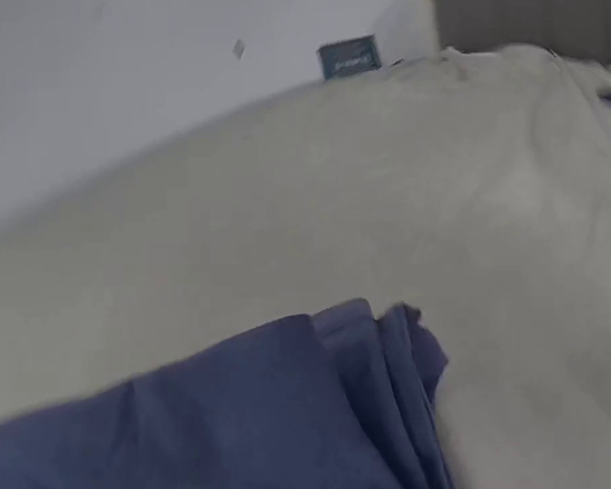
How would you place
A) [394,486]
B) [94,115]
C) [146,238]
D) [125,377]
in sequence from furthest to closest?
[94,115] → [146,238] → [125,377] → [394,486]

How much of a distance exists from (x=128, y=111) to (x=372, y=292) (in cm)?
109.0

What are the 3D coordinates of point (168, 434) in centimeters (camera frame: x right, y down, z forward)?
(-5.5, 6.8, 12.7)

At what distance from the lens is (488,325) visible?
0.158 m

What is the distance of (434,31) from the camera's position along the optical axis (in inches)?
42.34

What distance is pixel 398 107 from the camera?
0.499 metres

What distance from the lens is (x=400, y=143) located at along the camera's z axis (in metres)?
0.372

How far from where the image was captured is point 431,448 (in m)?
0.104

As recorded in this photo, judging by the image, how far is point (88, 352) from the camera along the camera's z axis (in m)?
0.232

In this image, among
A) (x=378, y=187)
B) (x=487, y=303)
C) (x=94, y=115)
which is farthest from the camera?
(x=94, y=115)

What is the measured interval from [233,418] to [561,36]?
843mm

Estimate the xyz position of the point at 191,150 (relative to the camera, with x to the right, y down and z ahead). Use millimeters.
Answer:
(-211, -177, 685)

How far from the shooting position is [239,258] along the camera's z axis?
269mm

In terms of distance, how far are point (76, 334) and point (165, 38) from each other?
0.999 metres

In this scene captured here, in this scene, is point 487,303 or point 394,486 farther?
point 487,303

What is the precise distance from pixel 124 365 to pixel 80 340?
2.78 inches

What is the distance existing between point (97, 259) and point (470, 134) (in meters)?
0.395

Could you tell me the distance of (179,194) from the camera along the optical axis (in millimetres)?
449

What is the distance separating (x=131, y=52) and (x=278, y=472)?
1.178 meters

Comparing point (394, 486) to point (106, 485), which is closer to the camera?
point (394, 486)

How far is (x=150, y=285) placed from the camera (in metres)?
0.279

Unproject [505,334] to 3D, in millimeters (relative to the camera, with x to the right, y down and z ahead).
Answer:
(90, 38, 151)

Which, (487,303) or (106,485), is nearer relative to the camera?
(106,485)
